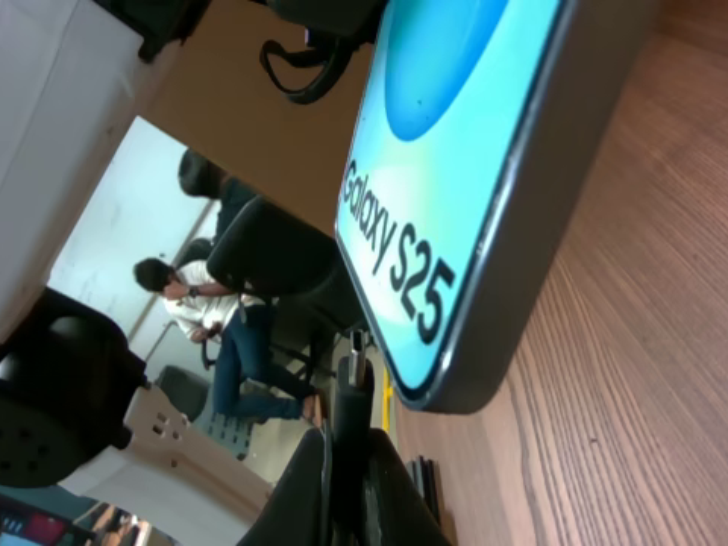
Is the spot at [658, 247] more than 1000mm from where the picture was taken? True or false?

false

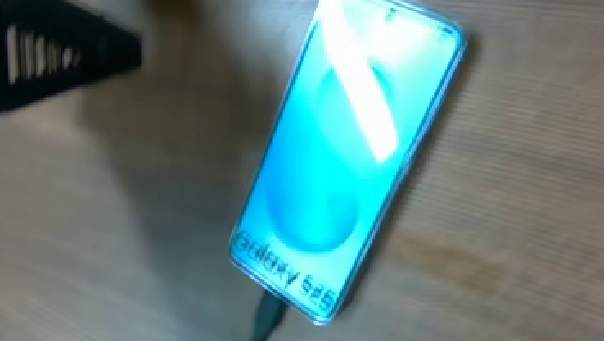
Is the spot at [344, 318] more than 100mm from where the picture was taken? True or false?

true

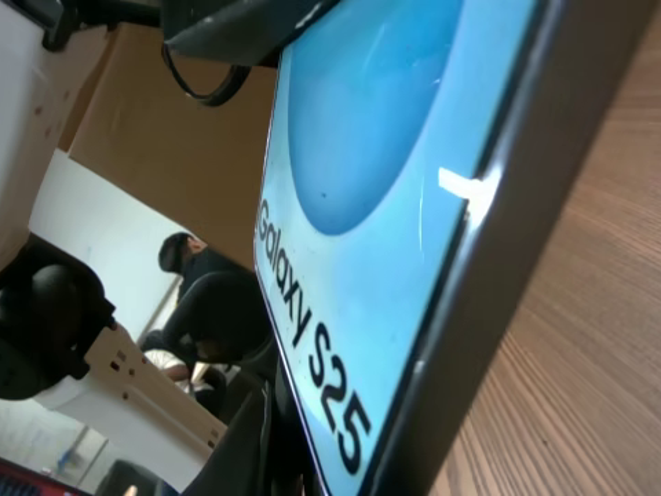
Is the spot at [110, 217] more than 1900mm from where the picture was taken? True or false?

true

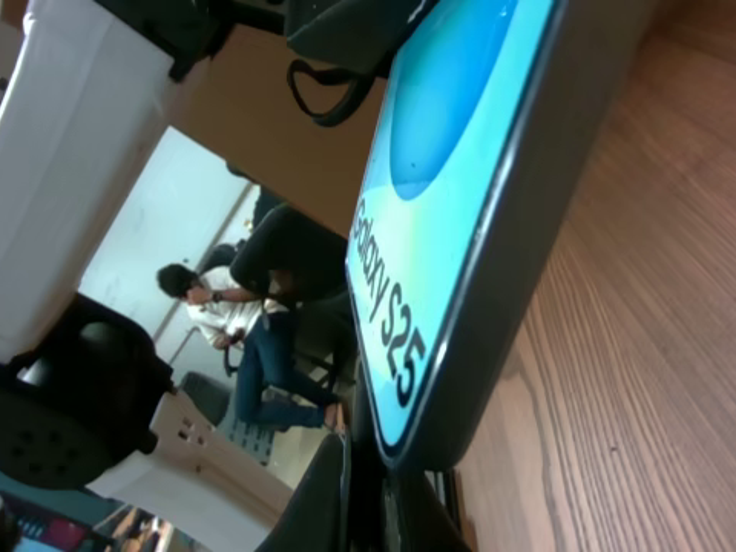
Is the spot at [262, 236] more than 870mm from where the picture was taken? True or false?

true

